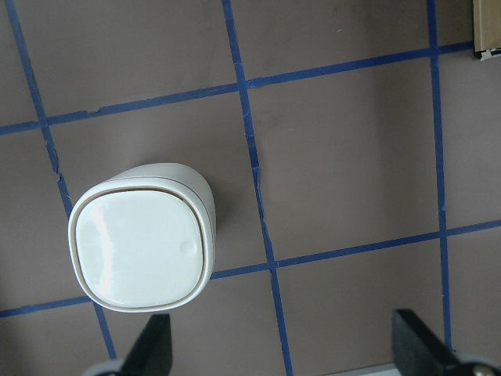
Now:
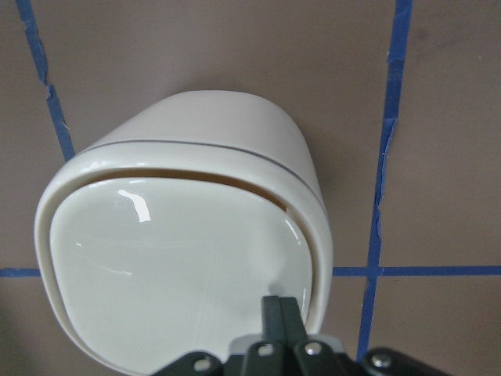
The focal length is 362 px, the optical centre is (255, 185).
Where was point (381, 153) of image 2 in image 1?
[256, 187]
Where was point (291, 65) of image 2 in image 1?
[196, 146]
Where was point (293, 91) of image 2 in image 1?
[200, 159]
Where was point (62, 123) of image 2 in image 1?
[66, 195]
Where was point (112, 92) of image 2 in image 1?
[96, 173]
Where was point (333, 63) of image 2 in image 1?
[218, 142]
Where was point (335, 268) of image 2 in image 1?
[249, 266]
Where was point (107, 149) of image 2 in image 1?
[103, 185]
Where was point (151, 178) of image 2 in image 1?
[123, 193]
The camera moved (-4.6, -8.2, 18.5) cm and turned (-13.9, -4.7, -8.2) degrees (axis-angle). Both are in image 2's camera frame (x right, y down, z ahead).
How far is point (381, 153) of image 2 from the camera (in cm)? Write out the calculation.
Same point in image 1: (256, 187)
Lens distortion: small
Without the rotation = (256, 187) rotated by (13.9, 4.7, 8.2) degrees = (292, 100)
Shift in x = 292 − 381 = -89 px
Pixels from centre = 292 − 255 = 37 px
Depth = (focal length × move right − pixels from centre × move ahead) / shift = (362 × (-4.6) − 37 × 18.5) / (-89) = (-1665.2 − 684.5) / (-89) = -2349.7 / (-89) = 26.4 cm
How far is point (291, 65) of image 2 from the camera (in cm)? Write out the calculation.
Same point in image 1: (196, 146)
Lens distortion: small
Without the rotation = (196, 146) rotated by (13.9, 4.7, 8.2) degrees = (237, 47)
Shift in x = 237 − 291 = -54 px
Pixels from centre = 237 − 255 = -18 px
Depth = (focal length × move right − pixels from centre × move ahead) / shift = (362 × (-4.6) − (-18) × 18.5) / (-54) = (-1665.2 − (-333)) / (-54) = -1332.2 / (-54) = 24.7 cm
